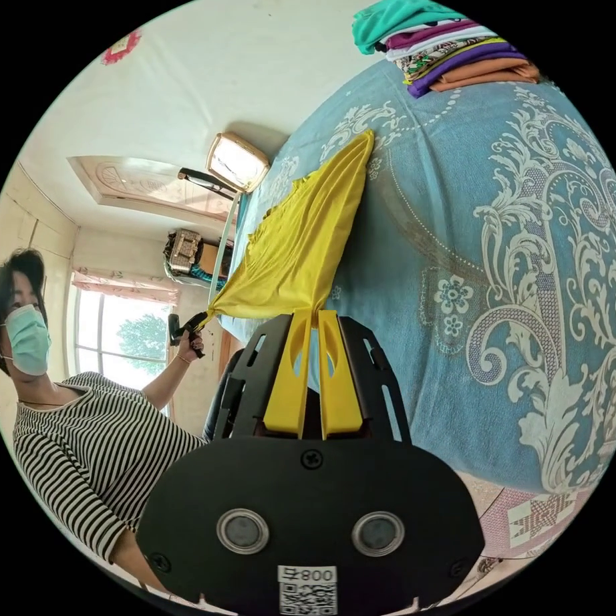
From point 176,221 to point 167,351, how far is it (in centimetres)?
253.7

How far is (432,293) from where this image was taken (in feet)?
0.658

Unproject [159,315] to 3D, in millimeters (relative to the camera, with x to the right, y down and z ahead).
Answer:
(-2988, 128, 3055)

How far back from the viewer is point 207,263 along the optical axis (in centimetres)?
277.3

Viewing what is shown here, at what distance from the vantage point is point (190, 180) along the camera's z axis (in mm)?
1286

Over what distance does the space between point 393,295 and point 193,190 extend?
230.8 centimetres

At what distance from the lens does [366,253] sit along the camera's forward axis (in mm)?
304

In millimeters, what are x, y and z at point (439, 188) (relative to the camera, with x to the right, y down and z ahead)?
(189, -176, 196)

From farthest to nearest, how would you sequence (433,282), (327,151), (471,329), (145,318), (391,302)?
(145,318), (327,151), (391,302), (433,282), (471,329)

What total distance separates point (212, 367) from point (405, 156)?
4.330 m

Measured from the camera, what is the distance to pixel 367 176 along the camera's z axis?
1.073 feet

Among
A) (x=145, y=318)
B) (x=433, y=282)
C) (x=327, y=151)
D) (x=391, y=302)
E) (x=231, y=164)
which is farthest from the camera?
(x=145, y=318)

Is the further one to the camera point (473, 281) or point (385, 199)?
point (385, 199)

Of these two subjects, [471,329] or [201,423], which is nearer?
[471,329]

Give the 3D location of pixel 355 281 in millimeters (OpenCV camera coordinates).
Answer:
(81, -46, 314)

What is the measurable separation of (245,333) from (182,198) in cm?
216.8

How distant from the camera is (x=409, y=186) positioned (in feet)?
0.791

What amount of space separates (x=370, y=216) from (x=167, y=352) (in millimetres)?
4274

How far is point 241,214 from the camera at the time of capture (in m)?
1.334

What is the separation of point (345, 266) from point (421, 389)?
0.799 feet

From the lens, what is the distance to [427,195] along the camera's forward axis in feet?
0.704

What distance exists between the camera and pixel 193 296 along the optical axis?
3.328 meters

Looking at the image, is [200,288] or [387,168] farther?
[200,288]
